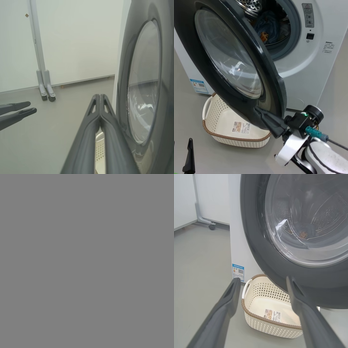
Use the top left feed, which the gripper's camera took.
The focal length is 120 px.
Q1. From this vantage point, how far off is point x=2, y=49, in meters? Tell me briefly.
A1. From where the picture was taken, point x=2, y=49 is about 0.941 m away.

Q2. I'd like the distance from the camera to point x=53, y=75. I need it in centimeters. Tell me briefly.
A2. The estimated depth of point x=53, y=75 from the camera is 108.6 cm.

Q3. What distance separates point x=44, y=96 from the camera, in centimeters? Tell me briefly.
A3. Point x=44, y=96 appears at a camera distance of 103.5 cm.

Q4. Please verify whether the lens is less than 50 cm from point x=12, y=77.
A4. no

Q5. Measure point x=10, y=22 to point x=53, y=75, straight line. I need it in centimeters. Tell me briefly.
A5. Between point x=10, y=22 and point x=53, y=75, the distance is 47.5 cm.

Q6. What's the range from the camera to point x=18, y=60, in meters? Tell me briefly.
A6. Along the camera's viewing axis, point x=18, y=60 is 1.000 m out.

